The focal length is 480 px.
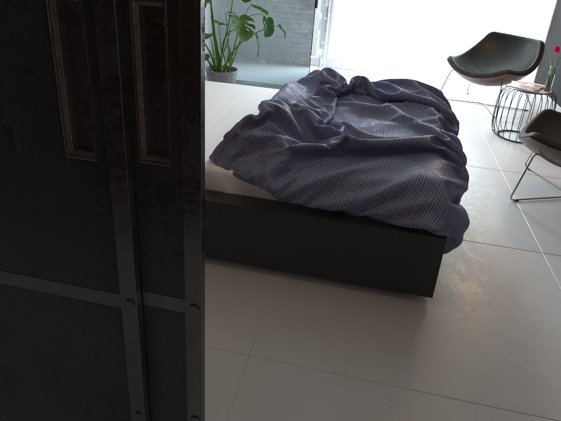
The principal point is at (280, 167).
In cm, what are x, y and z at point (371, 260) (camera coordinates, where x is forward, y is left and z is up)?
(207, -39, -40)

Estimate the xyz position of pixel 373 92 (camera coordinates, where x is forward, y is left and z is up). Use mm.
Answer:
(2986, -576, 462)

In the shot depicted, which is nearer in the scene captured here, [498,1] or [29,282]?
[29,282]

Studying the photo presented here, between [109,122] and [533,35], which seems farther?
[533,35]

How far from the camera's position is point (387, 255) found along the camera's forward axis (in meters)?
2.04

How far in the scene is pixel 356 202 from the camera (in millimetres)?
2013

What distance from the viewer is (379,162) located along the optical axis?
2.17m

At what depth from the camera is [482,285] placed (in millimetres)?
2240

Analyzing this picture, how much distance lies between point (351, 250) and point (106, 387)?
1214mm

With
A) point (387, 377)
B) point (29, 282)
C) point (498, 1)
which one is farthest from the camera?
point (498, 1)

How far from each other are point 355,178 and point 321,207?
0.19 m

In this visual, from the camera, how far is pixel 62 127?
0.84m

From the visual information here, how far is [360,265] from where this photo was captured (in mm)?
2089

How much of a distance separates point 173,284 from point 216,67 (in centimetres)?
388

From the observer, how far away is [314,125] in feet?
7.92

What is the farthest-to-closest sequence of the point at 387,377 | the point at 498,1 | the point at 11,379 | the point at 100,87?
the point at 498,1, the point at 387,377, the point at 11,379, the point at 100,87

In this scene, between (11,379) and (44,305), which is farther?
(11,379)

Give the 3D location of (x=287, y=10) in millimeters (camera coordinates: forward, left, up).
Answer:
(4842, -74, 1566)

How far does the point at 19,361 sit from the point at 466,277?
1.89 meters

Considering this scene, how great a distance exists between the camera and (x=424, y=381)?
1.71m

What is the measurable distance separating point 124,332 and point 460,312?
1.55 meters

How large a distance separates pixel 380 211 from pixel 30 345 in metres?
1.36

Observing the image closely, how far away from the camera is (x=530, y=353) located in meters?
1.87
